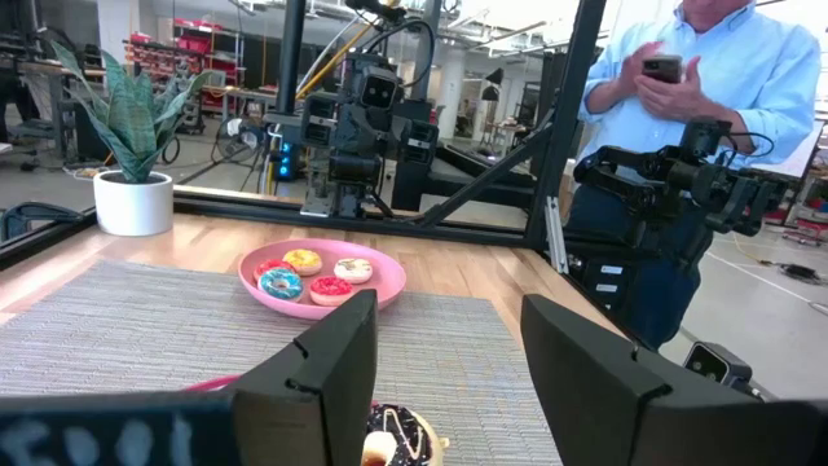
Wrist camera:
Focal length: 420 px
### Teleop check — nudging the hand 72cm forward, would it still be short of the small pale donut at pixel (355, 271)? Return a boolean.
false

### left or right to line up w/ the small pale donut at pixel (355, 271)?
left

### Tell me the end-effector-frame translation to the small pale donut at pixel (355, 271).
9.2cm to the left, then 16.9cm down, then 39.6cm forward

